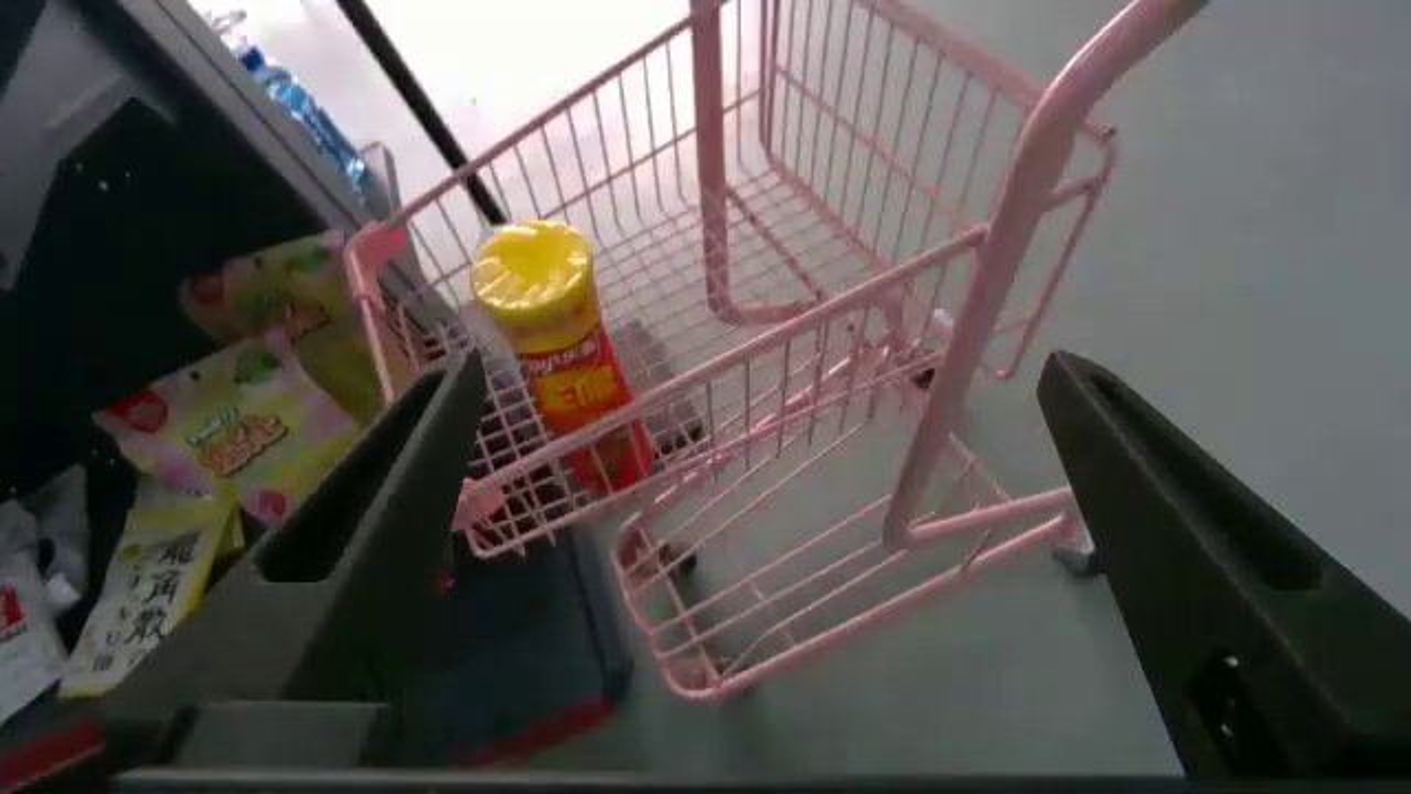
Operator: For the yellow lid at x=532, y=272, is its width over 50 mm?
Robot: Yes
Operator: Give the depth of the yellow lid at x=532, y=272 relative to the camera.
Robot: 400 mm
